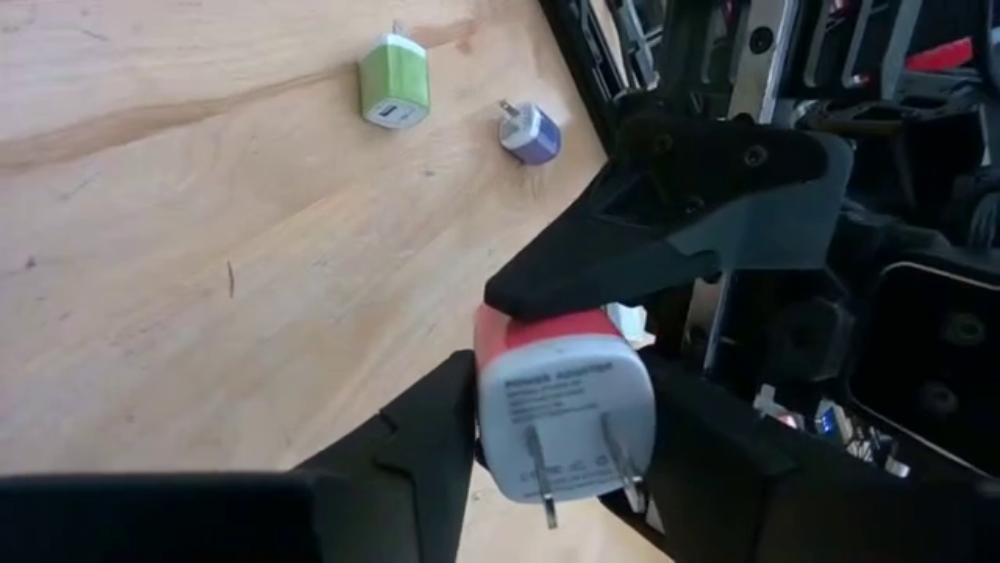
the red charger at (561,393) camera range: 9 cm.
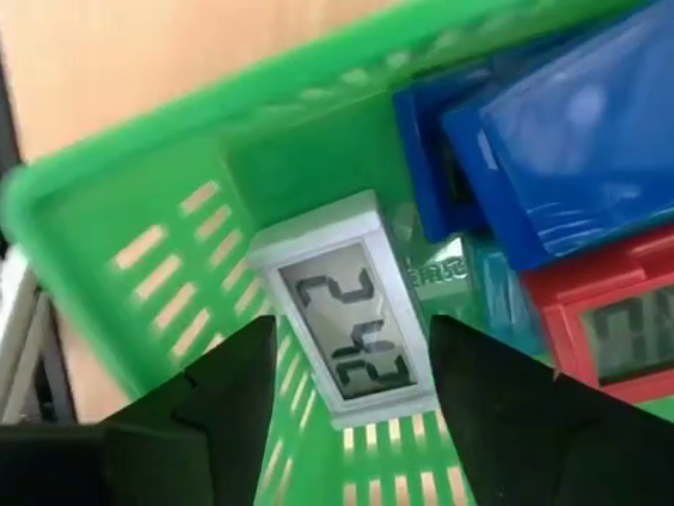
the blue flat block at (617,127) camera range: 7 cm.
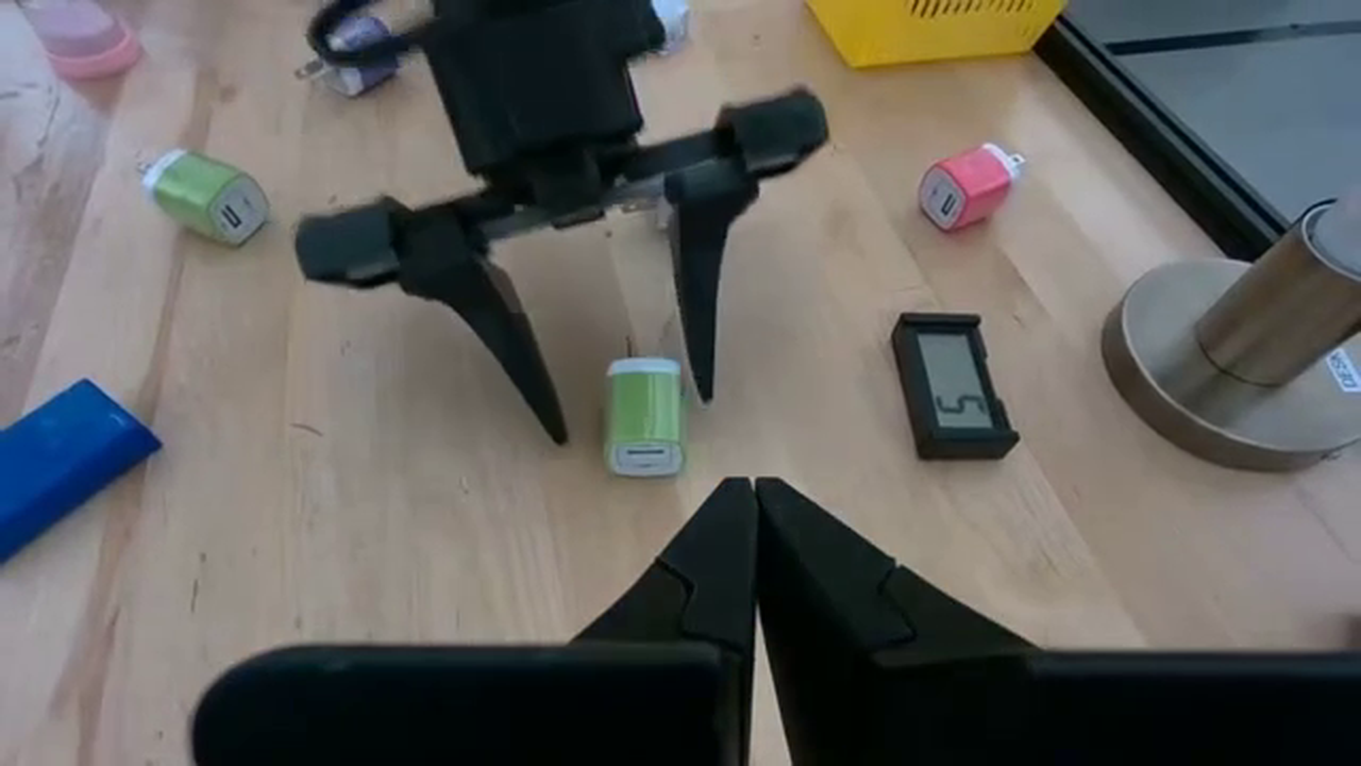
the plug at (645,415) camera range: 24 cm.
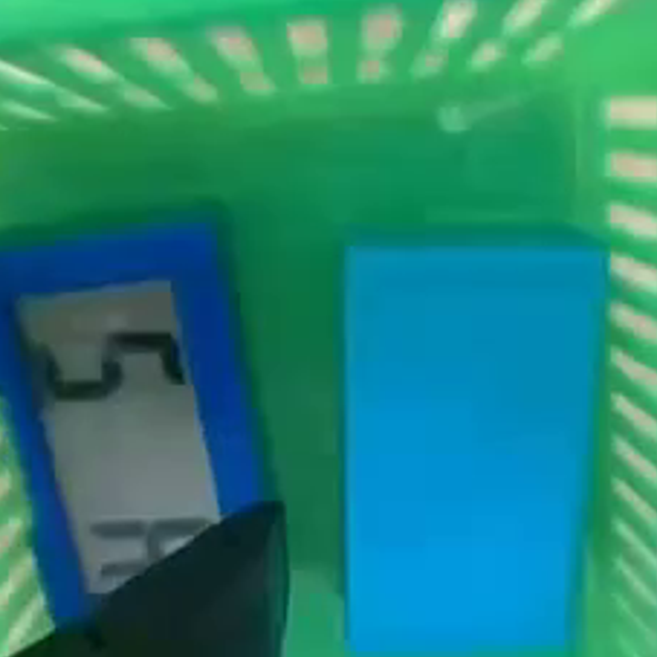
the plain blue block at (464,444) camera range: 13 cm.
